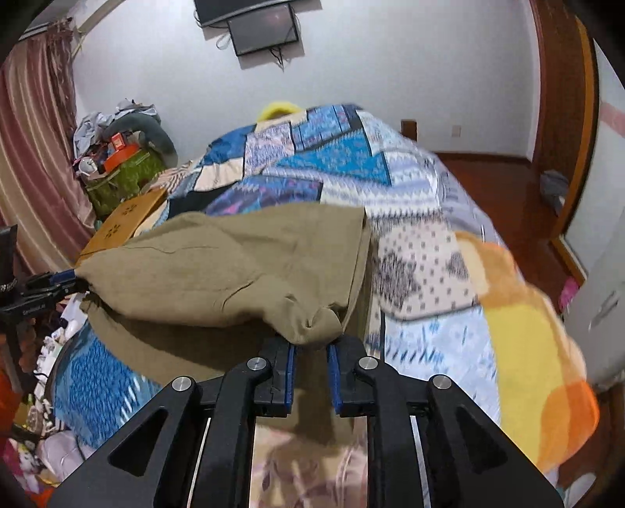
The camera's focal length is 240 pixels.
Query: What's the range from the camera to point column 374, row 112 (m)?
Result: 1.36
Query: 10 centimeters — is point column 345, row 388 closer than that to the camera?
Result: yes
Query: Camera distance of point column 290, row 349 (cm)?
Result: 9
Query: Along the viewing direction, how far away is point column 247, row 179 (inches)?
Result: 17
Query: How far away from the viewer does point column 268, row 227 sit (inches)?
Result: 12
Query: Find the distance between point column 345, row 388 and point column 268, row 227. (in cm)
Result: 24
